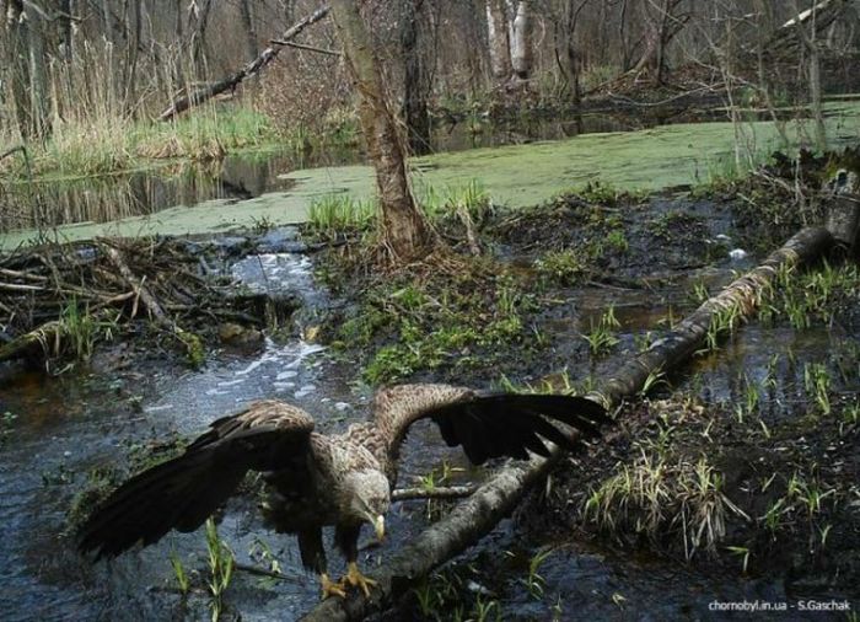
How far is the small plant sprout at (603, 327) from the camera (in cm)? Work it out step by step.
Edges: (612, 305), (593, 355)
Real size ~ 27.9 cm
Size in the image = sqrt((612 - 593)**2 + (355 - 305)**2) = 53 px
Focal length ~ 990 px
Depth = focal length * real size / size in the image = 990 * 27.9 / 53 = 521.2 cm
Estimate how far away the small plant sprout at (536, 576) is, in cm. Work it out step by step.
Edges: (544, 548), (535, 598)
Real size ~ 16.1 cm
Size in the image = sqrt((544 - 535)**2 + (598 - 548)**2) = 51 px
Depth = focal length * real size / size in the image = 990 * 16.1 / 51 = 312.5 cm
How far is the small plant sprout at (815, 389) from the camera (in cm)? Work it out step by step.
Edges: (819, 363), (821, 414)
Real size ~ 20.4 cm
Size in the image = sqrt((821 - 819)**2 + (414 - 363)**2) = 51 px
Depth = focal length * real size / size in the image = 990 * 20.4 / 51 = 396.0 cm
